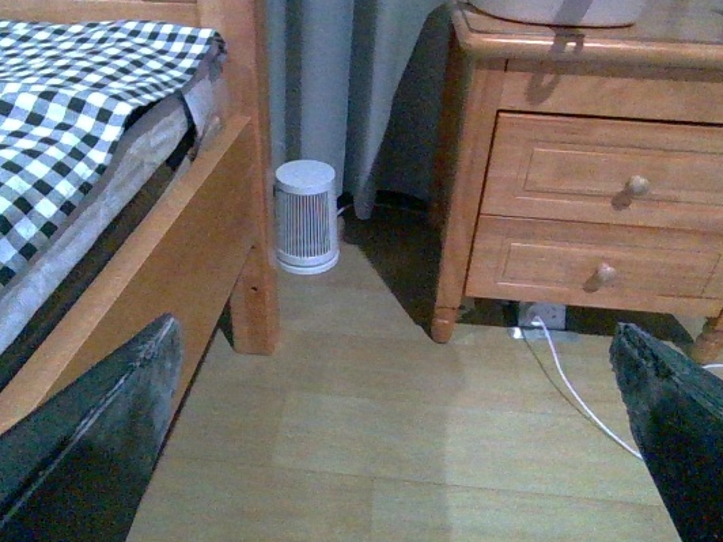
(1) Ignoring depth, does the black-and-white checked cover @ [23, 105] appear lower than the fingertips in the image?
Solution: no
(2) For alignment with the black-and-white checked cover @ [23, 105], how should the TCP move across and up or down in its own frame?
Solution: left 22.9 centimetres; down 4.4 centimetres
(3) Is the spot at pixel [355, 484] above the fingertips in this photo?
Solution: no
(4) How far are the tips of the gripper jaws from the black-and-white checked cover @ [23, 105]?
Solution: 36.6 centimetres
